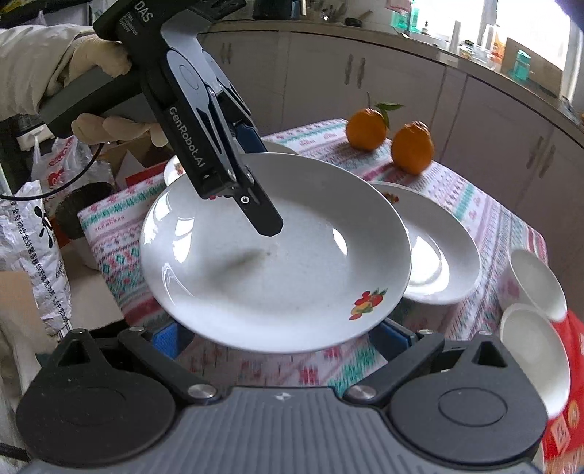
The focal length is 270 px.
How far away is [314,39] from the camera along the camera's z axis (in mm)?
940

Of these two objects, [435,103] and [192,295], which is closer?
[192,295]

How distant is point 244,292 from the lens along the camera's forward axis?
159mm

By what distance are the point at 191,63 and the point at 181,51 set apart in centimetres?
1.2

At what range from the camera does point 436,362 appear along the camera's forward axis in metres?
0.08

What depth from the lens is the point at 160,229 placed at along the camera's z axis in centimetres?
15.3

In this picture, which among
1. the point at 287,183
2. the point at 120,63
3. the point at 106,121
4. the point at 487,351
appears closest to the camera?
the point at 487,351

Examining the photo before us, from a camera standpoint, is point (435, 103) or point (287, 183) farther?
point (435, 103)

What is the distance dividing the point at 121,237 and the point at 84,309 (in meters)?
0.76

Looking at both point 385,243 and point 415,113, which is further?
point 415,113

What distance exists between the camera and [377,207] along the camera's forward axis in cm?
18.3

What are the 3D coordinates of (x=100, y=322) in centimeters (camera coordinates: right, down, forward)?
(-60.5, 24.1, 73.6)

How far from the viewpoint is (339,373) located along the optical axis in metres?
0.18

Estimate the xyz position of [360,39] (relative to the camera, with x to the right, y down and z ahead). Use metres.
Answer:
(0.312, -0.850, 0.817)

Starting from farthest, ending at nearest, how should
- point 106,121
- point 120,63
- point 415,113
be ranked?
point 415,113
point 106,121
point 120,63

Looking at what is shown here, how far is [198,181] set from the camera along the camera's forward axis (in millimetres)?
126

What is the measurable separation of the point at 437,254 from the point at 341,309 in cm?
20.2

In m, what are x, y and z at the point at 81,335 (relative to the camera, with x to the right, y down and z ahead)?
(-0.069, 0.029, 0.071)

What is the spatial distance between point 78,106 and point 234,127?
0.452ft

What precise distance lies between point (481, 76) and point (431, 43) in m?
0.58

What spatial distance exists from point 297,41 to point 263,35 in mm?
221

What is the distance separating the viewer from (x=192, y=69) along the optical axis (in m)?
0.13

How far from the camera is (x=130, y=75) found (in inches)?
5.02
